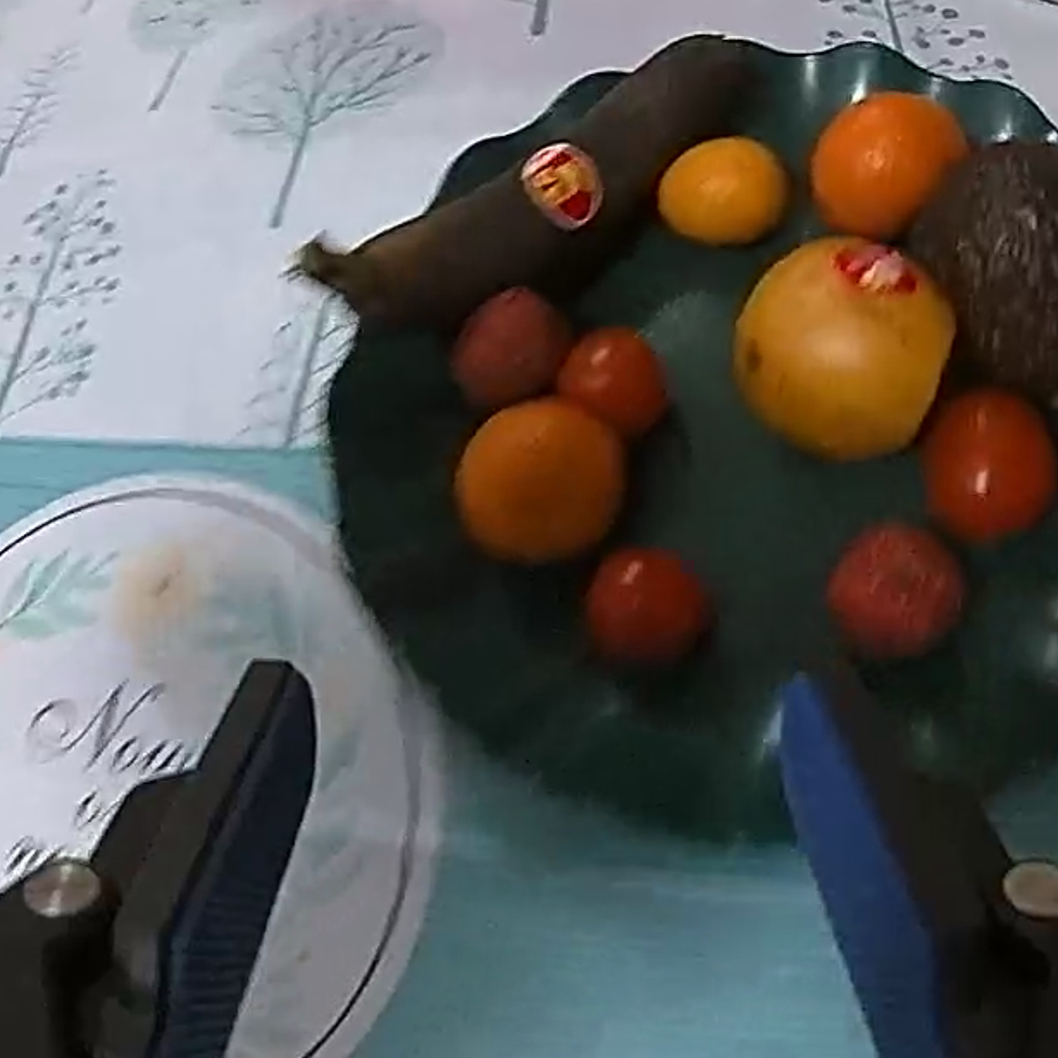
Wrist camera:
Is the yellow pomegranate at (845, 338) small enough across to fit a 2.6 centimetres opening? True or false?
False
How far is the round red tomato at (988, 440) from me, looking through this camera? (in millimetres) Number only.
230
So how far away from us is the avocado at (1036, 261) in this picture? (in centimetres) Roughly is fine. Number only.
23
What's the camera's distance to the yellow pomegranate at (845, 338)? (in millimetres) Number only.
225
